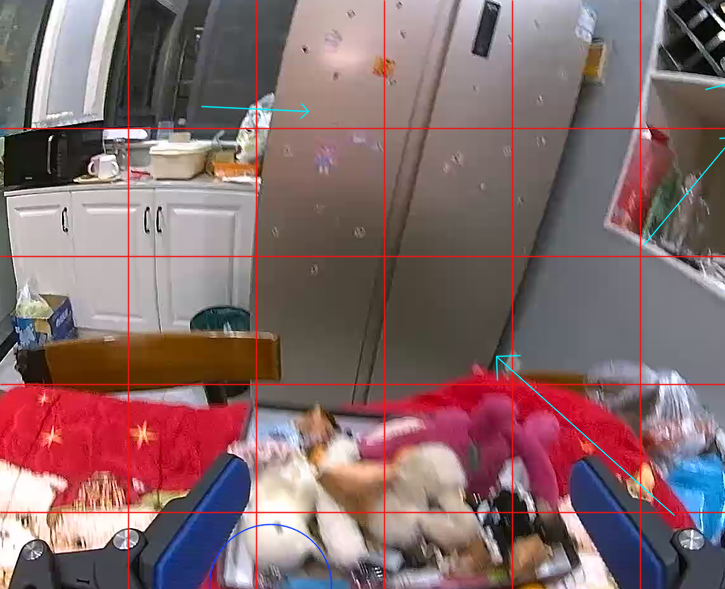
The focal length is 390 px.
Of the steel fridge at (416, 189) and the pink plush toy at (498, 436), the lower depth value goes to the pink plush toy.
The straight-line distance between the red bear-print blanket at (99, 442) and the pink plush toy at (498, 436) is 42.4 cm.
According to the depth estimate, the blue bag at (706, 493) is 30.6 cm from the camera.
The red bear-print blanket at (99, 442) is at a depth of 33.5 cm.
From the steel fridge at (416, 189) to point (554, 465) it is 87.8 cm.
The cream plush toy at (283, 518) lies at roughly 25.7 cm from the camera.
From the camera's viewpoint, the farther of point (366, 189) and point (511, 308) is point (511, 308).
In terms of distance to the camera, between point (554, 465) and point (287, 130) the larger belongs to point (287, 130).
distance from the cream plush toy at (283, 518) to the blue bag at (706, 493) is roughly 52.0 cm
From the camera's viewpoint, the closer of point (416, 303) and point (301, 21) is point (301, 21).
